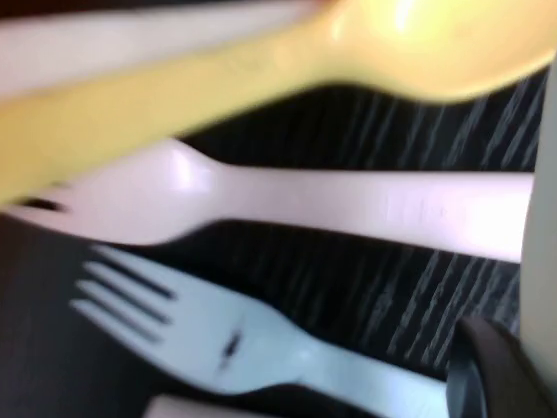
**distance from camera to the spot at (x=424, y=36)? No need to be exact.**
14 cm

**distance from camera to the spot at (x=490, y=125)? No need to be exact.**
15 cm

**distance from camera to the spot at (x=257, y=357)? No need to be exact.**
16 cm

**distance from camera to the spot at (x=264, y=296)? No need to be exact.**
16 cm

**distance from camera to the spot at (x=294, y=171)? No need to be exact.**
16 cm

